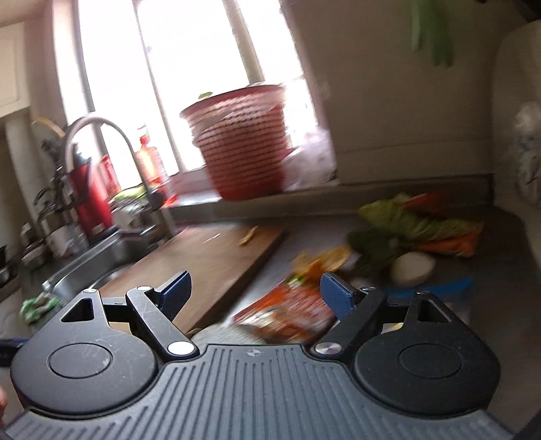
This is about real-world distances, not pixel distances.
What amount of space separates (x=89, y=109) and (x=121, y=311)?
1.334 metres

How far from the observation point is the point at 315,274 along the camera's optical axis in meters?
0.274

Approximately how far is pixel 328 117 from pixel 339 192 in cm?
13.8

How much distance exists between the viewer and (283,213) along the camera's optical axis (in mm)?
523

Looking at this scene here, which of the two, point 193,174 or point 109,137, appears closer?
point 193,174

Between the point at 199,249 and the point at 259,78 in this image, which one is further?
the point at 259,78

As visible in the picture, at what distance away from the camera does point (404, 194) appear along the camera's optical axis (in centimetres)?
39.1

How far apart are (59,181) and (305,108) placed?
3.179ft

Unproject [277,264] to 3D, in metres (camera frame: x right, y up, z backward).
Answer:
(0.029, -0.073, -0.358)

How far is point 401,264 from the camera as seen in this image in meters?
0.248

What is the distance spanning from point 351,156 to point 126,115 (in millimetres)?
921

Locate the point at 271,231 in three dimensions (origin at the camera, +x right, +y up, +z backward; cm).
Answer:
(2.5, -3.2, -44.5)

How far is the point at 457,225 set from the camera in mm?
242

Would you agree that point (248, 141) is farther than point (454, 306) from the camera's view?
Yes

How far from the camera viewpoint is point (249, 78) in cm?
61.9

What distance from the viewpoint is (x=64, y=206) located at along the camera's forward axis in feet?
2.781

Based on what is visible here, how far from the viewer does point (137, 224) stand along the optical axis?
597 millimetres

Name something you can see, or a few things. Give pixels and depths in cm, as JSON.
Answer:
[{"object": "orange snack wrapper", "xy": [290, 312], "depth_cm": 23.6}]
